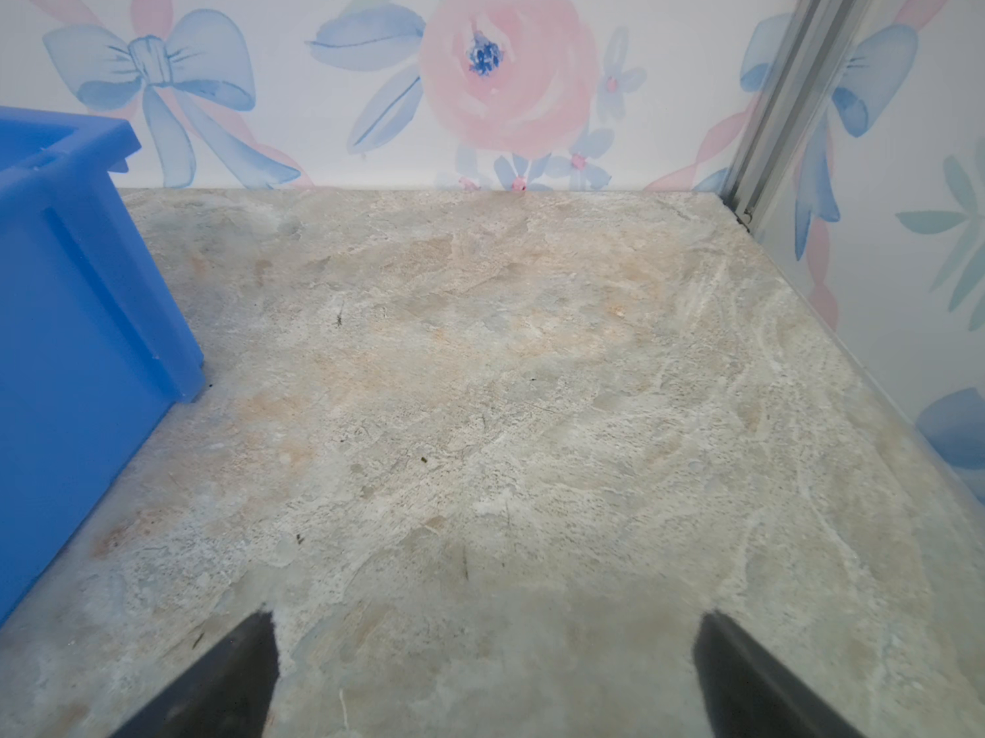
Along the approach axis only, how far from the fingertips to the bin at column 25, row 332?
The bin at column 25, row 332 is 8.3 centimetres ahead.
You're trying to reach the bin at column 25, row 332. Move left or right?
I'm going with left.
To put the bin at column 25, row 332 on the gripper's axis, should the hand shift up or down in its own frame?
It's up.
